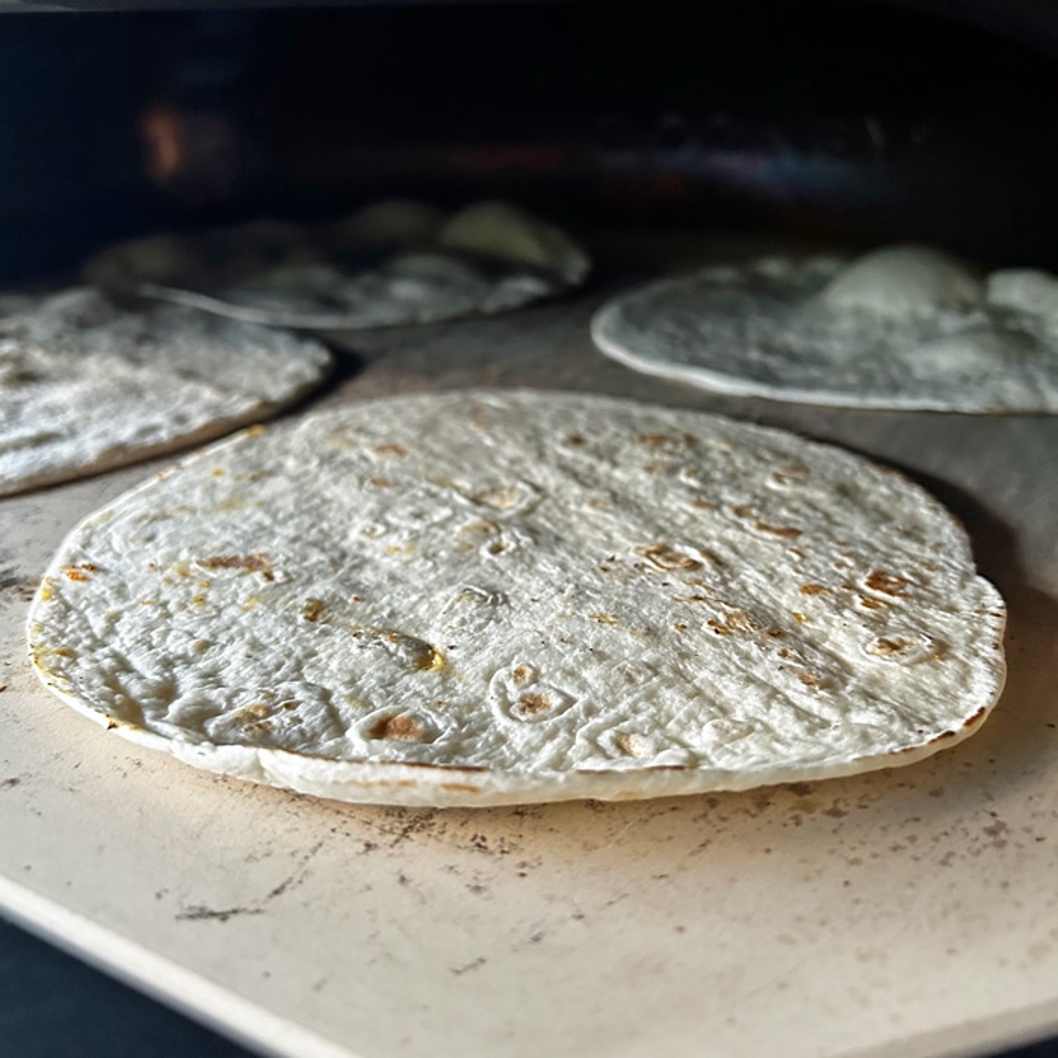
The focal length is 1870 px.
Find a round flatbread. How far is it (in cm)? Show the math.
Position in the image: (520, 603)
Edges: (37, 603), (996, 611)
Apparent span = sqrt((996 - 37)^2 + (611 - 603)^2) = 959 px
Actual span: about 19.5 cm
Distance = focal length * actual span / apparent span = 1870 * 19.5 / 959 = 38.0 cm
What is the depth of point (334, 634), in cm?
37.2
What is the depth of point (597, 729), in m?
0.338
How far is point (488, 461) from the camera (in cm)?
45.5
